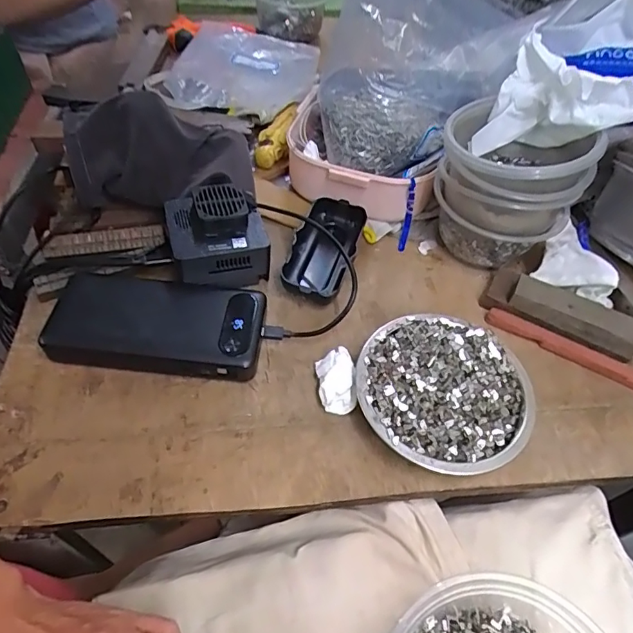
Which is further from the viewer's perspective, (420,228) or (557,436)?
(420,228)

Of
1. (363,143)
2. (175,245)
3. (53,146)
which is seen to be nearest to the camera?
(175,245)

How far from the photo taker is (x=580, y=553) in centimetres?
33.9

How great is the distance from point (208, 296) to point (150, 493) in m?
0.14

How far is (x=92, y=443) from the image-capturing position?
1.076ft

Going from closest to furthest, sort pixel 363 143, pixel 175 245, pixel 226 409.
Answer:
1. pixel 226 409
2. pixel 175 245
3. pixel 363 143

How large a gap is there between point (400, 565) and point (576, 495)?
0.15 meters

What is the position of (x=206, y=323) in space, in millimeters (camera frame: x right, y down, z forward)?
(-81, 5, 357)

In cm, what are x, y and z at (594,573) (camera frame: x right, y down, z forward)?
(18.9, 17.5, 33.2)

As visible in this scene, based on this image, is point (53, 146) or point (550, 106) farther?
point (53, 146)

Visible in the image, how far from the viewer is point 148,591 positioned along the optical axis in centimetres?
30.7

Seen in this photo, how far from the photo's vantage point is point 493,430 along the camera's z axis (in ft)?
1.09

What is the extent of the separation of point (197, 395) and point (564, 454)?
0.27 meters

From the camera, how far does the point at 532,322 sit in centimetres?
40.2

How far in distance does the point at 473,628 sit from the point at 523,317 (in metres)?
0.23

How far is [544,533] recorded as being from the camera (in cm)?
34.4

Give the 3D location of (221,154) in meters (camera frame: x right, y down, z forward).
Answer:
(-0.086, -0.146, 0.440)

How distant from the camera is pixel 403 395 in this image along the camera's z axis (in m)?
0.33

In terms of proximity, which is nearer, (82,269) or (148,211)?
(82,269)

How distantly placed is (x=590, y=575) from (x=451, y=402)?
0.15m

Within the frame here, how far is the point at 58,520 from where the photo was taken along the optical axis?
0.981 feet

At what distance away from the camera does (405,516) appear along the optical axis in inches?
13.20

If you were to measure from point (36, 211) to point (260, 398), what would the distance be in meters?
0.34
